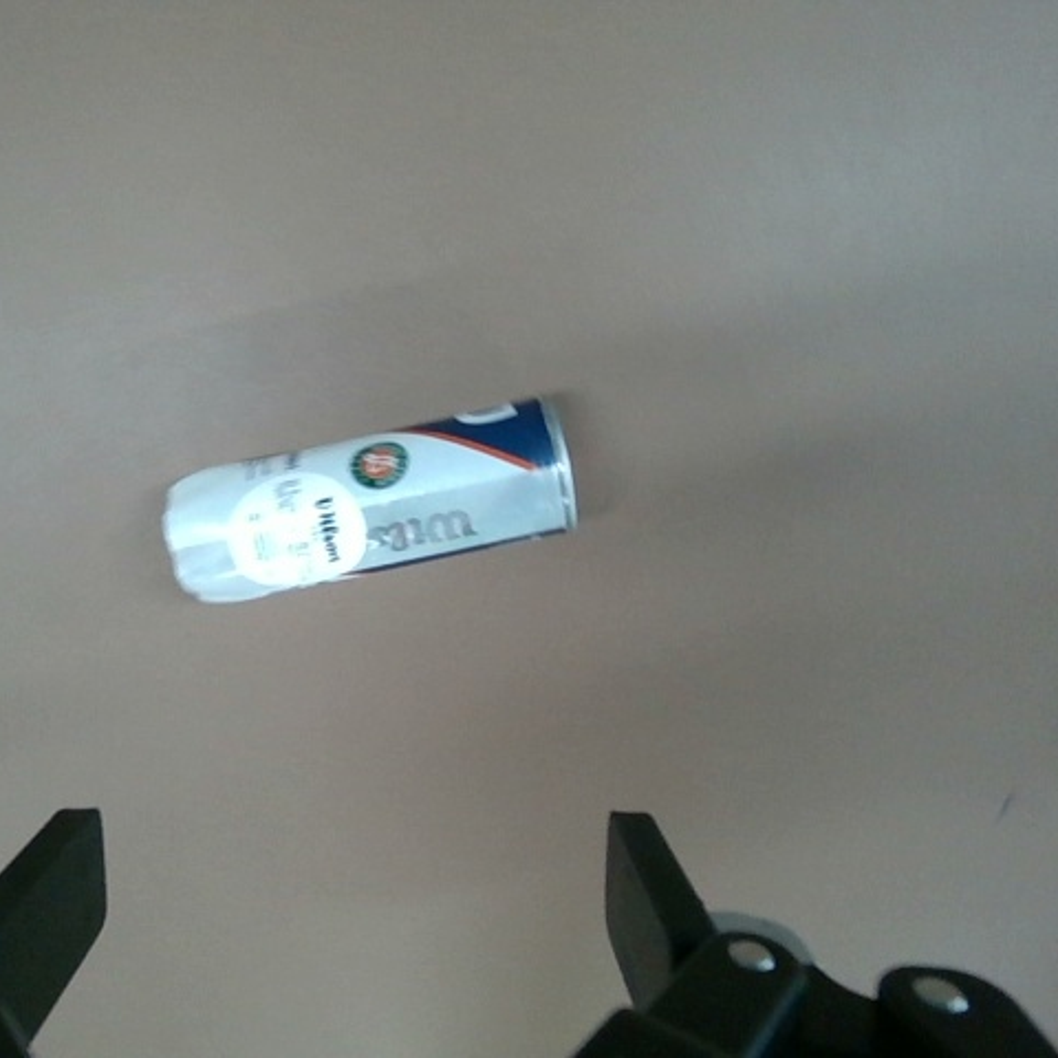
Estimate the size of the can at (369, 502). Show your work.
True size ≈ 21.0 cm
Edges: (169, 546), (568, 460)
Size in pixels = √((568 - 169)² + (546 - 460)²) = 408 px
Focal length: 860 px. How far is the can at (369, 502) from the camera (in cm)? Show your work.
Depth = focal length × true size / size in pixels = 860 × 21.0 / 408 = 44.3 cm
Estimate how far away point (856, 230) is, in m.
0.471
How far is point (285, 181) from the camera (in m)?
0.470
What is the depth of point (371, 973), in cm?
56.9
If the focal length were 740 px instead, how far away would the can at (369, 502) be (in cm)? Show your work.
Depth = focal length × true size / size in pixels = 740 × 21.0 / 408 = 38.1 cm
